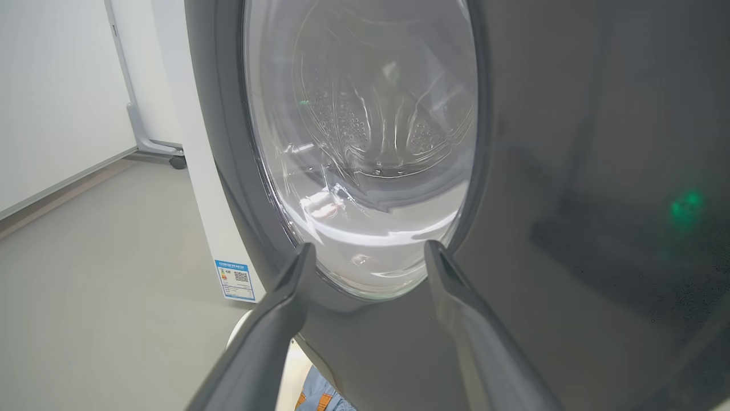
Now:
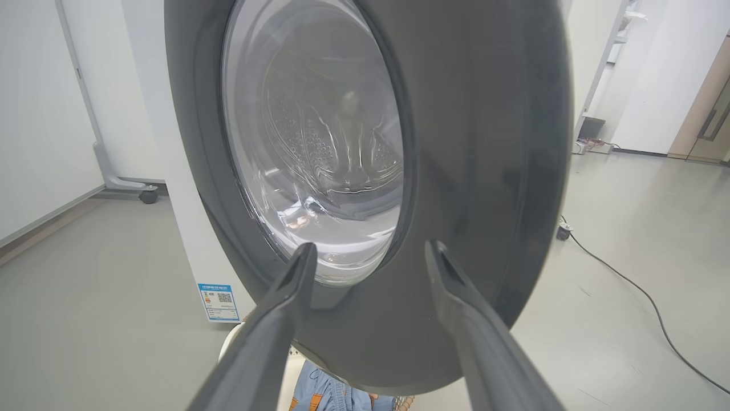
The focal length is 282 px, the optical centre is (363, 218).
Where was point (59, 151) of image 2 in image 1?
[92, 110]
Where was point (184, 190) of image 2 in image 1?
[202, 161]
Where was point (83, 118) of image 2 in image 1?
[118, 77]
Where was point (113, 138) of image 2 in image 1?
[147, 100]
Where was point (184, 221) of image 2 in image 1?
[203, 194]
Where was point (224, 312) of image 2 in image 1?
[240, 291]
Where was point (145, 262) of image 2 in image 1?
[169, 228]
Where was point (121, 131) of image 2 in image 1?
[154, 93]
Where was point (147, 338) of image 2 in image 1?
[163, 308]
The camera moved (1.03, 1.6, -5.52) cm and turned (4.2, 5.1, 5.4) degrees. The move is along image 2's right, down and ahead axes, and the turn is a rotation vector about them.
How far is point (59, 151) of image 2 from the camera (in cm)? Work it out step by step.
Match in image 1: (92, 110)
Lens distortion: too large to triangulate
Depth by eye ≈ 87.2 cm
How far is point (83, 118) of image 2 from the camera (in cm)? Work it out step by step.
Match in image 1: (118, 77)
Lens distortion: too large to triangulate
Depth by eye ≈ 95.7 cm
